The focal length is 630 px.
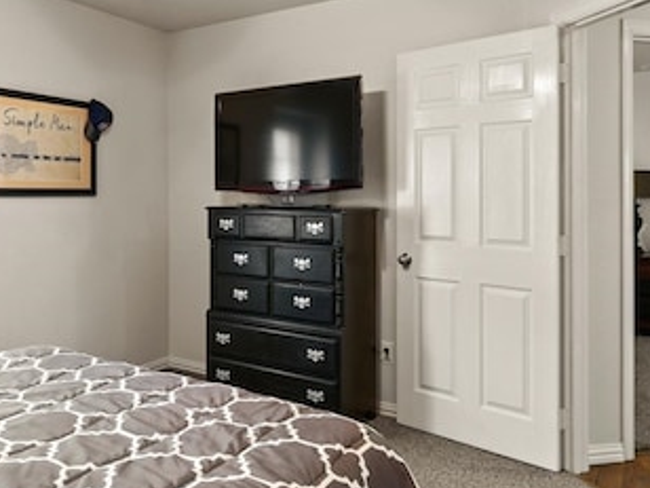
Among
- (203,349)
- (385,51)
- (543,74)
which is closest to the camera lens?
(543,74)

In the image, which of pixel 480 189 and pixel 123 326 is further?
pixel 123 326

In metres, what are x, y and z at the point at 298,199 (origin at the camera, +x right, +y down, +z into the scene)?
(-0.18, -0.29, 3.99)

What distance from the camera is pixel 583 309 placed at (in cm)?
321

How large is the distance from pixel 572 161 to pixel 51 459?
103 inches

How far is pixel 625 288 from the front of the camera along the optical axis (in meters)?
3.34

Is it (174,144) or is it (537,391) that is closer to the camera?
(537,391)

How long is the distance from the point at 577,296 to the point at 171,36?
3109mm

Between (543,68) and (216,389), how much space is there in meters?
2.13

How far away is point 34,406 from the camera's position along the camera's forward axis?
1810 millimetres

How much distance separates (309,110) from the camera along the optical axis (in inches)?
142

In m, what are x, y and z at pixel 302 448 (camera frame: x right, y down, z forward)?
(-0.06, 0.51, 1.63)

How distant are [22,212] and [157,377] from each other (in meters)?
1.77

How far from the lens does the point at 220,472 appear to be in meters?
1.50

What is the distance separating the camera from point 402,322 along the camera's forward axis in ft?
12.1

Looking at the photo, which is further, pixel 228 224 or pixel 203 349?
pixel 203 349

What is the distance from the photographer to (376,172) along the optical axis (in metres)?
3.79

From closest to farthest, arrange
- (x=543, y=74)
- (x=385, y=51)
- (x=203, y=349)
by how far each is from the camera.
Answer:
(x=543, y=74) → (x=385, y=51) → (x=203, y=349)

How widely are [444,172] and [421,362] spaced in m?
1.03

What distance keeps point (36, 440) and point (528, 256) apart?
236 centimetres

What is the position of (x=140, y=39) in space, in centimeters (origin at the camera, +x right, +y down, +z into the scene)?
(-128, -142, 415)

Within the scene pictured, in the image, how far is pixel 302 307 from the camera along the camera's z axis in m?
3.51

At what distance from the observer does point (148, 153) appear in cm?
429
